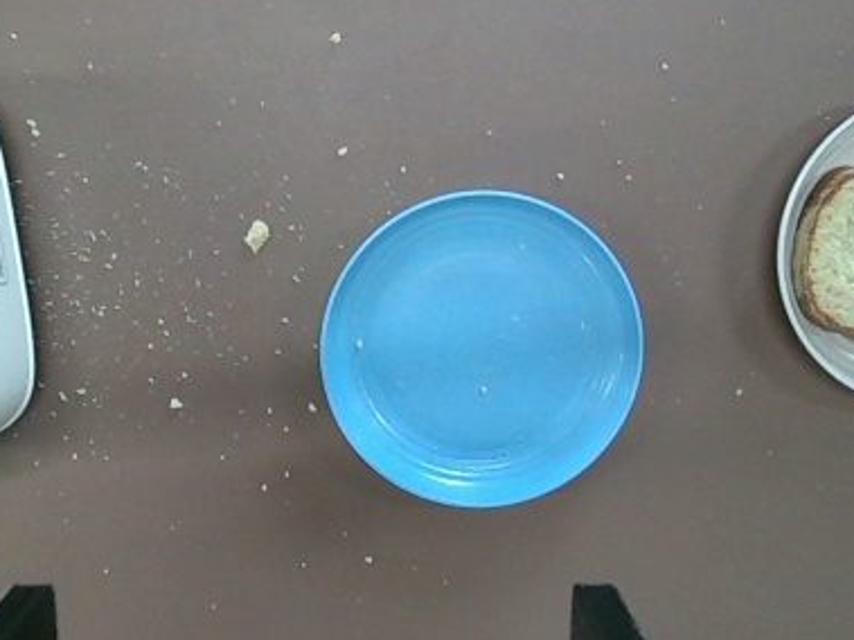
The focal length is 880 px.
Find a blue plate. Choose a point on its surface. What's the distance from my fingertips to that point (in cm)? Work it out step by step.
Where the fingertips would meet: at (318, 603), depth ≈ 16.4 cm
Blue plate: at (483, 341), depth ≈ 55.1 cm
Forward = object depth - fingertip depth = 55.1 - 16.4 = 38.7 cm
Right of the fingertips ≈ 8.0 cm
Down from the fingertips ≈ -2.0 cm
Distance = sqrt(forward^2 + right^2 + down^2) = sqrt(38.7^2 + 8.0^2 + (-2.0)^2) = 39.6 cm
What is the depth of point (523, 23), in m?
0.533
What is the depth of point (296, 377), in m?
0.562
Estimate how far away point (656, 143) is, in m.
0.541
